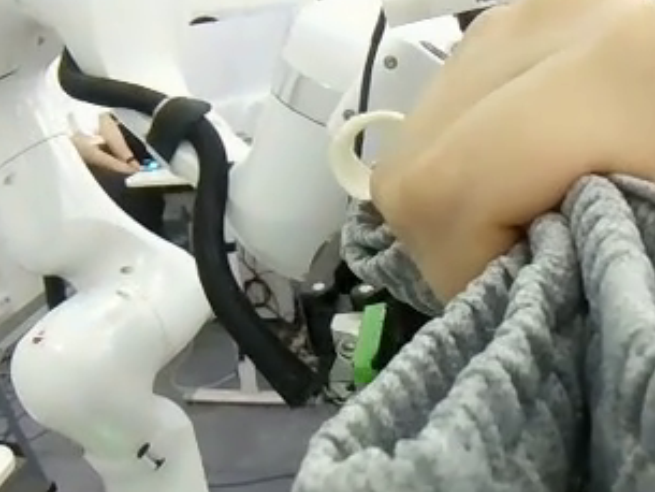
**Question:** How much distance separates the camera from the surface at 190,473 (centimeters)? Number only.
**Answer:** 76.6

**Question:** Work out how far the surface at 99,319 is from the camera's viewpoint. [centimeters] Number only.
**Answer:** 68.3

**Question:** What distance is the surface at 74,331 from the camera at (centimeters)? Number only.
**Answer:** 66.2

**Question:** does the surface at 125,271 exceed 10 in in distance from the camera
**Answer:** Yes

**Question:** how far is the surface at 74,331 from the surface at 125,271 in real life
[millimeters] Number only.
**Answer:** 104

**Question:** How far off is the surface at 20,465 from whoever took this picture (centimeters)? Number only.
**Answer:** 105.7

